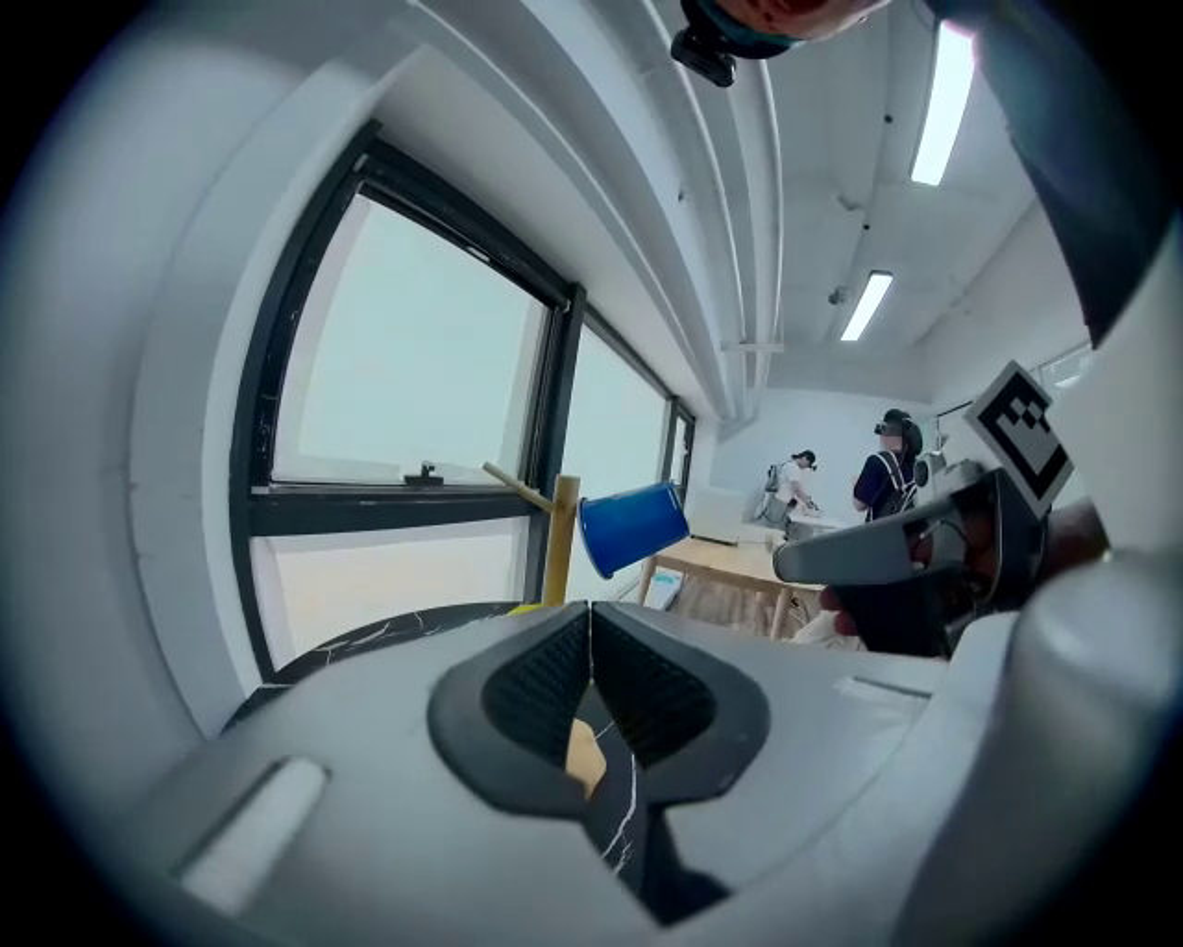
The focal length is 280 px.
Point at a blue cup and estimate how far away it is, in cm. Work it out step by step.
Location: (625, 528)
Opposite edges: (585, 542), (680, 511)
Apparent size = √((680 − 585)² + (542 − 511)²) = 100 px
Physical size ≈ 7.5 cm
Depth = focal length × physical size ÷ apparent size = 280 × 7.5 ÷ 100 = 21.0 cm
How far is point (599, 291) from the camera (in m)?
1.086
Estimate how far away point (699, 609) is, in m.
2.089
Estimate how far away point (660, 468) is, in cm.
253.1
